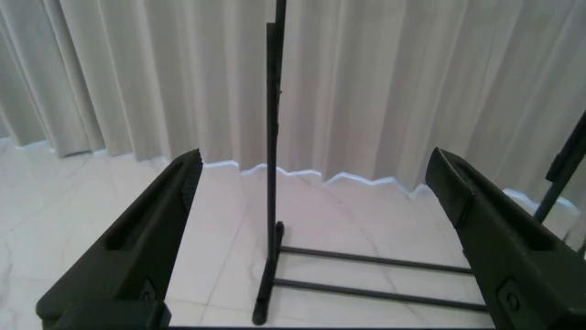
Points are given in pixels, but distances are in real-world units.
The point at 95,193 and the point at 406,132 are 1.39 metres apart.
The point at 223,131 sits 1.48 metres from the camera.
The range from the camera to the point at 451,287 is 0.95 metres.
The point at 146,49 appears at a camera distance of 1.29 metres.
Of the point at 419,196 and the point at 424,39, the camera is closer to the point at 424,39.
The range from the camera to the point at 95,193 is 1.27 metres.
The camera sees the point at 406,132 at a depth of 1.36 metres.
